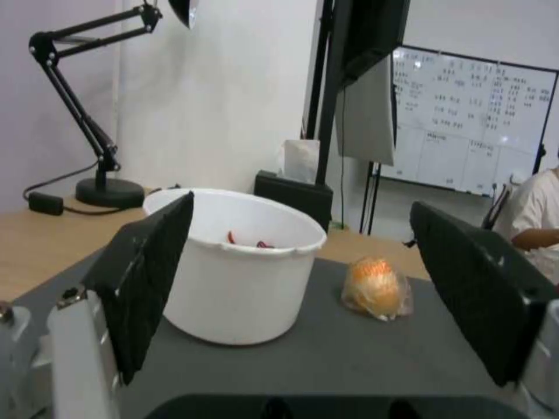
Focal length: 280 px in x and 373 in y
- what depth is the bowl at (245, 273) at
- 0.281 m
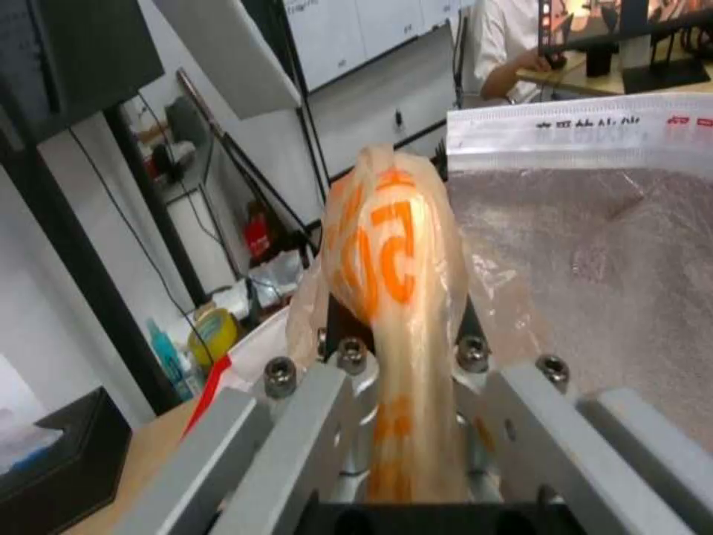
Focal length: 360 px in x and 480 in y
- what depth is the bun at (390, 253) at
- 0.103 m
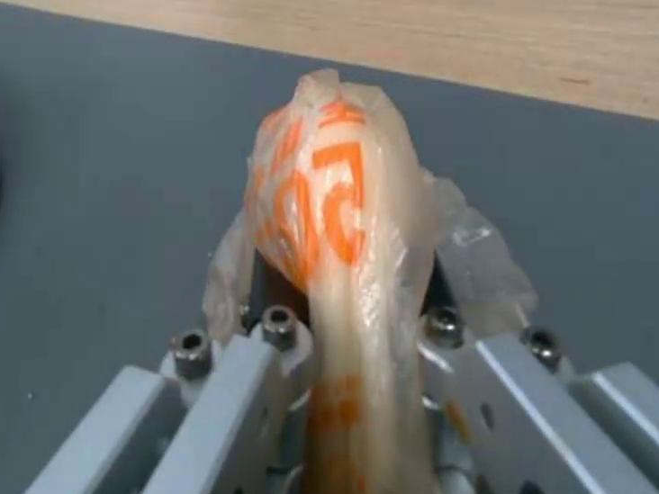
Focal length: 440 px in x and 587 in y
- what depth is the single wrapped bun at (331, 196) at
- 0.101 m
